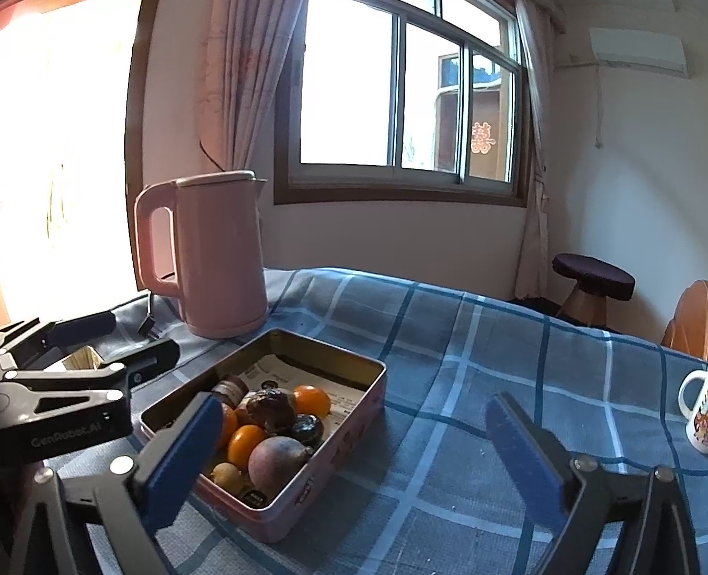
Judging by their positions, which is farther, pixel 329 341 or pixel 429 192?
pixel 429 192

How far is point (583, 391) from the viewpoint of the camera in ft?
1.070

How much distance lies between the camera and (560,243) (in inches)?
88.52

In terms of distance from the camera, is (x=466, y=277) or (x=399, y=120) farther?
(x=466, y=277)

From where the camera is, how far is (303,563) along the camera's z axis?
0.525 feet

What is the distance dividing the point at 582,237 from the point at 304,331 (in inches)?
98.76

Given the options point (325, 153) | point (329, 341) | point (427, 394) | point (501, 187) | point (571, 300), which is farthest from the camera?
point (501, 187)

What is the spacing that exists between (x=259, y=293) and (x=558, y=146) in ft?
8.696

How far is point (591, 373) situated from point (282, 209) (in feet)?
3.738

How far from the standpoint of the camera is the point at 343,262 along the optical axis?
145.5 cm

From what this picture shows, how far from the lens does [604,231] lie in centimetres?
190.3

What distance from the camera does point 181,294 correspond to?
1.424 ft

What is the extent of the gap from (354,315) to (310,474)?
0.289 m

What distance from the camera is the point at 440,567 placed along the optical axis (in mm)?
156

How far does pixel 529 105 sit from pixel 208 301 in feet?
8.132

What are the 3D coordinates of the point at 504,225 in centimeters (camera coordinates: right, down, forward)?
(105.8, -44.2, 208.6)

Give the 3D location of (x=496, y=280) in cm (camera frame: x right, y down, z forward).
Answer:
(104.3, -6.3, 222.7)

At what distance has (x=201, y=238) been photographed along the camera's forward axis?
15.71 inches

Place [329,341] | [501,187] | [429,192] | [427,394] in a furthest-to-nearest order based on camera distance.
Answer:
[501,187] → [429,192] → [329,341] → [427,394]

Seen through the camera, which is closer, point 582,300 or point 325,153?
point 325,153

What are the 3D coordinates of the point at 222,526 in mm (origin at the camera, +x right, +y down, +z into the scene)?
(-99, 177, 180)

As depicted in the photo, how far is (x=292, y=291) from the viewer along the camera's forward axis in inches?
21.24

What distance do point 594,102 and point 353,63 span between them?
192.8 centimetres
